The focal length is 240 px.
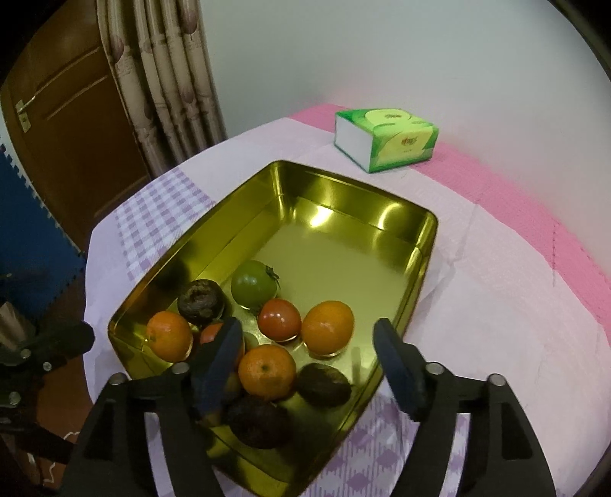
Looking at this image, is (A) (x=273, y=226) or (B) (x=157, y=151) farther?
(B) (x=157, y=151)

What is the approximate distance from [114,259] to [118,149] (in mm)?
918

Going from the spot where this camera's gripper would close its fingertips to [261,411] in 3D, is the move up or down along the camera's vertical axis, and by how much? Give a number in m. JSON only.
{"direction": "down", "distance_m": 0.051}

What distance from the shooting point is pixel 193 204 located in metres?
0.273

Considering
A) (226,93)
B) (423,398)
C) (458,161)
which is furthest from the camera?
(226,93)

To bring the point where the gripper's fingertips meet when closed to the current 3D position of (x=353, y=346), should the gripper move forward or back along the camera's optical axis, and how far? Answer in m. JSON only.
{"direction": "forward", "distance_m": 0.035}

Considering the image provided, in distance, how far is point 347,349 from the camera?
0.537 feet

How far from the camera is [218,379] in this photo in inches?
3.05

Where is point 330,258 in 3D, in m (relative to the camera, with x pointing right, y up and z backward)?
(0.022, 0.002, -0.212)

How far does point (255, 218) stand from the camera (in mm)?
246

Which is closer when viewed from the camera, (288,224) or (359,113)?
(288,224)

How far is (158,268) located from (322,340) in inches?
5.40

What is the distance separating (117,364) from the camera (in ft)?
0.501

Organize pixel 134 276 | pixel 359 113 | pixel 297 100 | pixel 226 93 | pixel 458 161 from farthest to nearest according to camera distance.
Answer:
pixel 226 93, pixel 297 100, pixel 458 161, pixel 359 113, pixel 134 276

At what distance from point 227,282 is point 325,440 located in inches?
6.02

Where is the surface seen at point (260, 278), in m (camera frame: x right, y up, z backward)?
(-0.033, -0.013, -0.168)

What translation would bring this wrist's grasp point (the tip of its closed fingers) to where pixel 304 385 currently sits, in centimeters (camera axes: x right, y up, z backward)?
(-0.2, -4.4, -0.7)

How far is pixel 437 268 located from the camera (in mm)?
201

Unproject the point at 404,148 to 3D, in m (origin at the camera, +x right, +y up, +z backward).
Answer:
(0.137, 0.155, -0.280)

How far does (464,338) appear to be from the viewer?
0.517 feet

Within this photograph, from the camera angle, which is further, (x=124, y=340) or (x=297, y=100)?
(x=297, y=100)

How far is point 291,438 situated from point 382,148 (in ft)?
1.041

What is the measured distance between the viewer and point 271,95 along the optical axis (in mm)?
619

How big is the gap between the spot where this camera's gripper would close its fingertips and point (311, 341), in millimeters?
24

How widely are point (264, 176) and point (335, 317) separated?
16.0cm

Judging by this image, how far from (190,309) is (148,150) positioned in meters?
0.996

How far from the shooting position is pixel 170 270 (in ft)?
0.570
